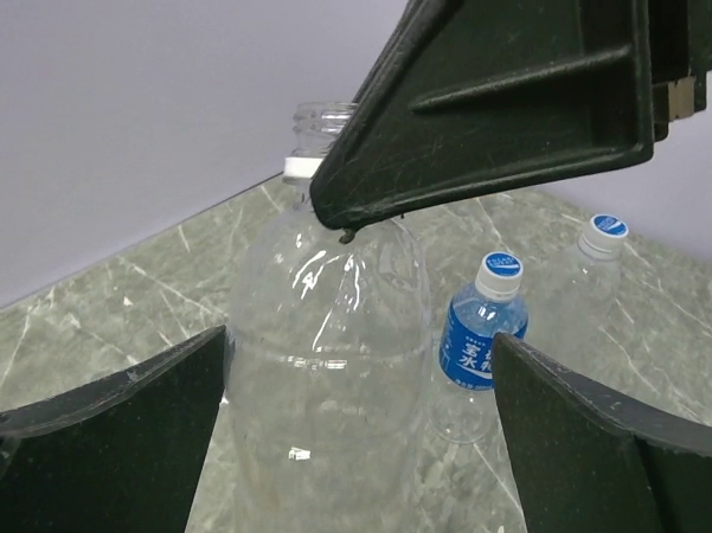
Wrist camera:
Q1. Splitting the image down the middle, would the left piece hold less or more of the cap seen at [501, 271] than the right piece?
A1. less

Q2. Say the bottle seen at [488, 307] is blown leftward. Does it drift toward the middle or the edge of the image?
A2. the middle

